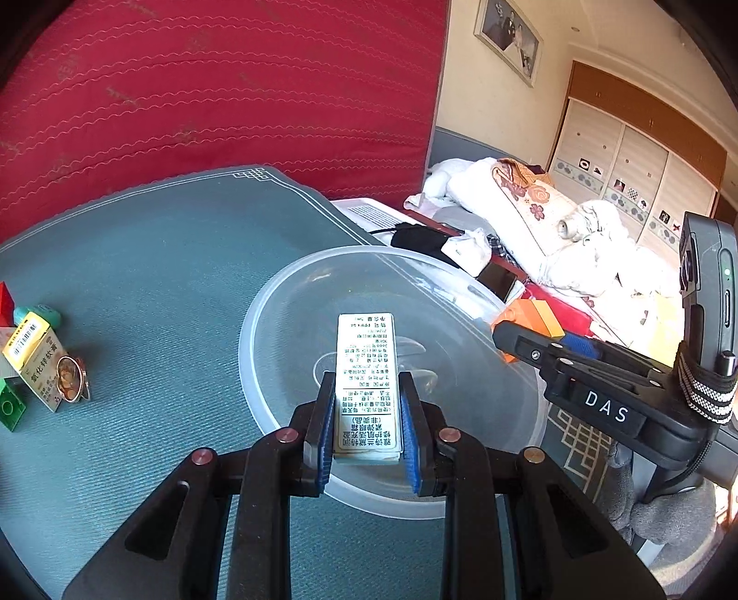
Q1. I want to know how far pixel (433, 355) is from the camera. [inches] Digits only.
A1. 9

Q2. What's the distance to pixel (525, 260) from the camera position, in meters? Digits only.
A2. 0.98

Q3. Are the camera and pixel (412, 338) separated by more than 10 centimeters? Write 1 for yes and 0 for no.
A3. 1

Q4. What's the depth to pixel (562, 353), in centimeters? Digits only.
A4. 11

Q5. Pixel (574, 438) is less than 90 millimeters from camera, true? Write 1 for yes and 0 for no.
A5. 0

